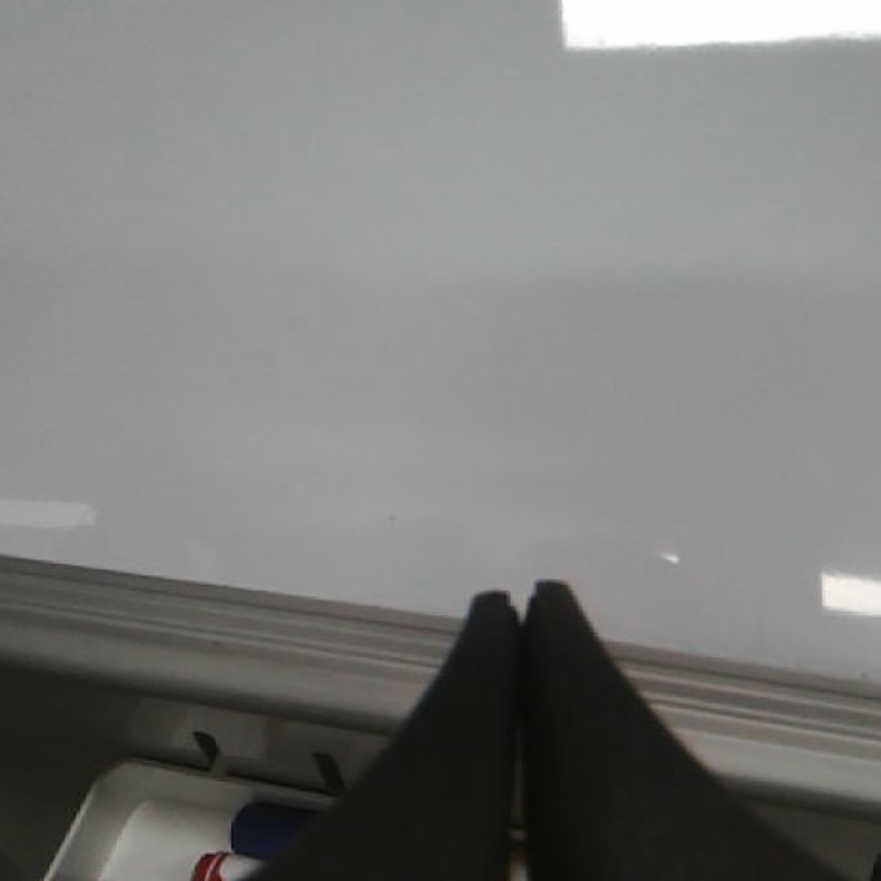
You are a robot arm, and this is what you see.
Dragging the rail @ [142, 604] to the right in the image: toward the centre or away from the centre? Answer: Toward the centre
Should someone push the rail @ [142, 604] rightward, as the camera sees it, to bring it within the gripper's reach? Answer: Yes
